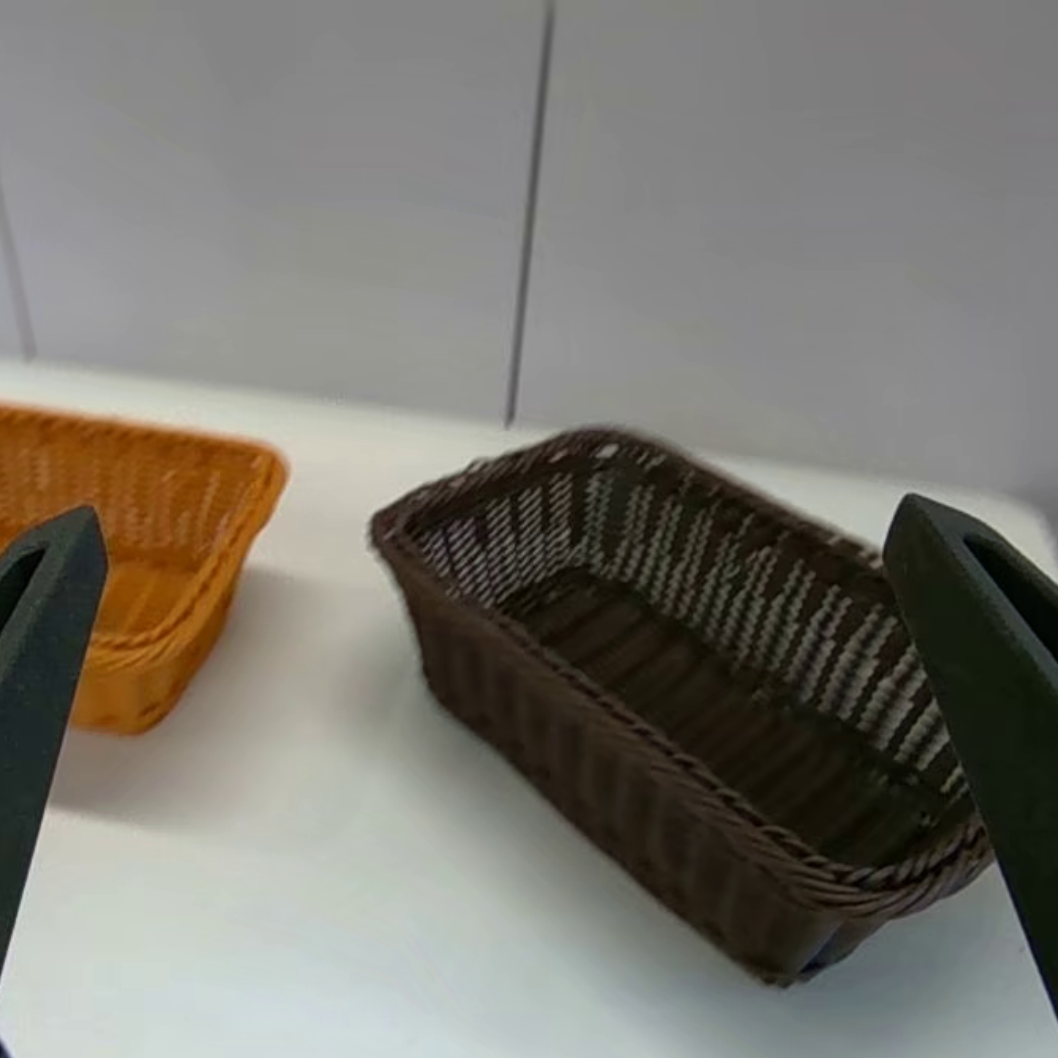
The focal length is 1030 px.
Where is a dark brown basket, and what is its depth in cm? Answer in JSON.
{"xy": [669, 646], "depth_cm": 54.0}
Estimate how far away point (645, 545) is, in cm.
55.5
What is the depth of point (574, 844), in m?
0.447
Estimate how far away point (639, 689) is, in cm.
51.4
